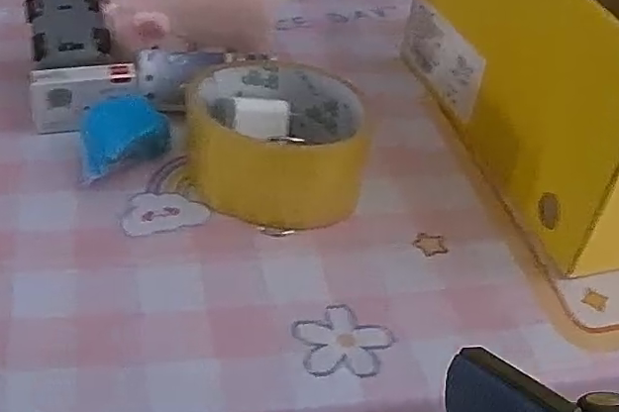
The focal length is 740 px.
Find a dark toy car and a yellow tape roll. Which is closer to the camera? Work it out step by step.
Dark toy car: at (64, 23), depth ≈ 40.2 cm
Yellow tape roll: at (277, 147), depth ≈ 31.7 cm
Comparison: 31.7 < 40.2
Answer: yellow tape roll
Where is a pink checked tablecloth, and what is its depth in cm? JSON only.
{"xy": [35, 273], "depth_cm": 30.8}
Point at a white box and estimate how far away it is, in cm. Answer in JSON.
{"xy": [81, 97], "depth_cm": 38.0}
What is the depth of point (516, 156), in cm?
35.3
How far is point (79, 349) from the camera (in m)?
0.277
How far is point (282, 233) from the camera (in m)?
0.335
